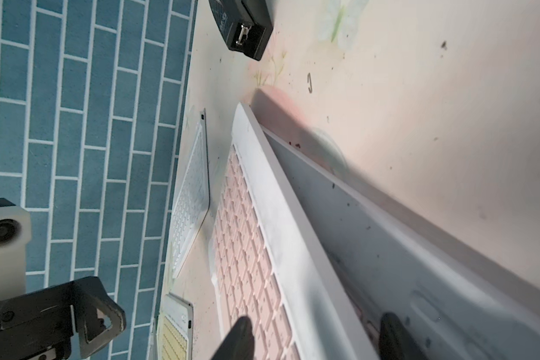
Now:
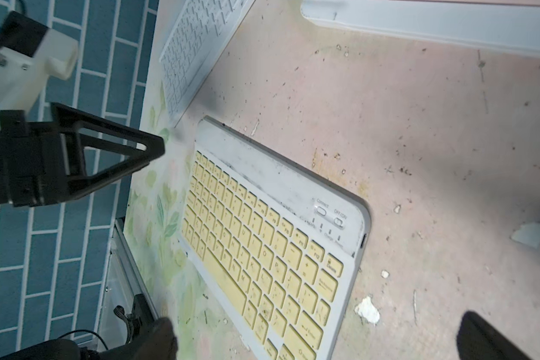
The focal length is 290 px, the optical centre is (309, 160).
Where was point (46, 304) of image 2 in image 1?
out of view
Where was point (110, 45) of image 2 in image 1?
[146, 185]
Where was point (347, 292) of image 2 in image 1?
out of view
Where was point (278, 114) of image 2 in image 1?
[206, 326]
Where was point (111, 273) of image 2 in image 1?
out of view
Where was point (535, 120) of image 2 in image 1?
out of view
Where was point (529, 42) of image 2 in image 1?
out of view
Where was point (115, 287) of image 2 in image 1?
out of view
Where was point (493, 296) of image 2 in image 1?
out of view
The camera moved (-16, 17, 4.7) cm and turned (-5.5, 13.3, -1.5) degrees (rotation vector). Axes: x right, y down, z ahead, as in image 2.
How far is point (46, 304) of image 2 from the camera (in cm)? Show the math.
Same point in image 1: out of view, so can't triangulate
Estimated depth ~ 56.1 cm
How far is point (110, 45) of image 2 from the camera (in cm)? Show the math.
Same point in image 1: (146, 185)
Lens distortion: small, but non-square pixels can throw off triangulation
Estimated depth ~ 50.2 cm
